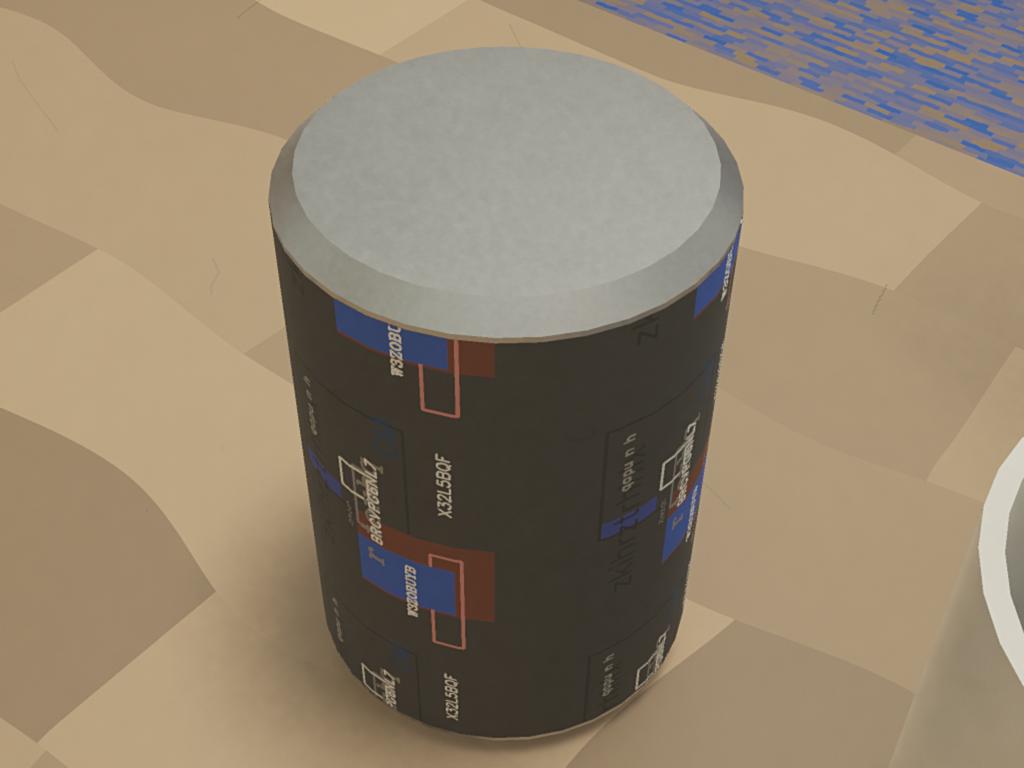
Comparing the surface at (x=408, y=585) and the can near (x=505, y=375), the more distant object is the surface at (x=408, y=585).
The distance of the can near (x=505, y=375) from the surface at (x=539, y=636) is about 6.3 centimeters.
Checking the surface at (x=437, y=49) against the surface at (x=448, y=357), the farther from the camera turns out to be the surface at (x=437, y=49).
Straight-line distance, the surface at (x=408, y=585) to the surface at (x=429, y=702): 3.3 centimeters.
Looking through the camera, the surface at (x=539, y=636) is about 24.4 centimeters away.
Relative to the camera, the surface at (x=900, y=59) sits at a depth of 183.3 centimeters.
